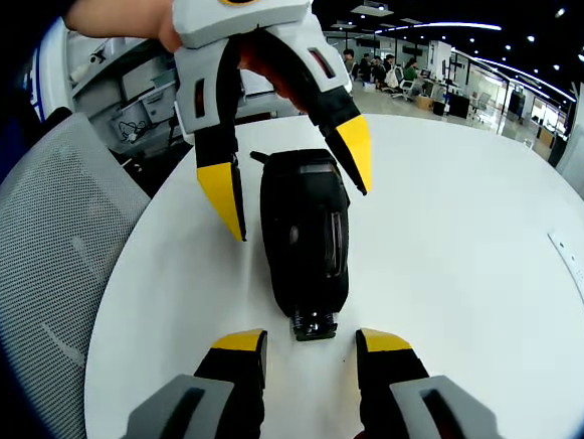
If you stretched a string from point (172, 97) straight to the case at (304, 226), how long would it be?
Between point (172, 97) and the case at (304, 226), the distance is 1384 mm.
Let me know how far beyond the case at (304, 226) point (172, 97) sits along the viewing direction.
The front-to-back separation from the case at (304, 226) back to point (172, 97) is 894 mm.
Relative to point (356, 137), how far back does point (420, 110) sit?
The depth of point (420, 110) minus the depth of point (356, 137) comes out to 3485 mm.
